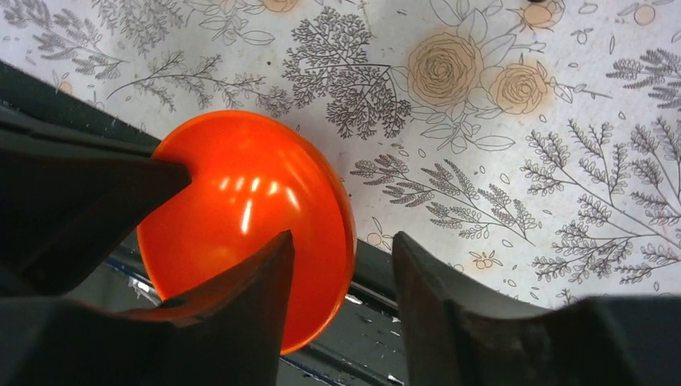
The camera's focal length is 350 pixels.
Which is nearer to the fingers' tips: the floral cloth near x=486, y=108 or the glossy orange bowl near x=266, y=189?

glossy orange bowl

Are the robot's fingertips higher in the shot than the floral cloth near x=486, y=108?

no

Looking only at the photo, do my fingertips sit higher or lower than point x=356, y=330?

higher

